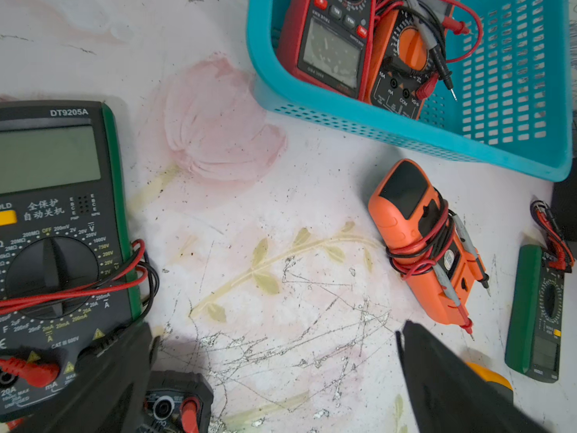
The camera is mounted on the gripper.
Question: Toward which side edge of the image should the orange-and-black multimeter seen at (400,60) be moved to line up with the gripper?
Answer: Left

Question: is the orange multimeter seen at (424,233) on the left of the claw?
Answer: No

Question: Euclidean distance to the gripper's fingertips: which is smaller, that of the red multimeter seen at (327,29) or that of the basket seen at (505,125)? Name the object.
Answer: The red multimeter

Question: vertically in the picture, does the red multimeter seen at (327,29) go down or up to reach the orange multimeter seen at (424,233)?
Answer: Down

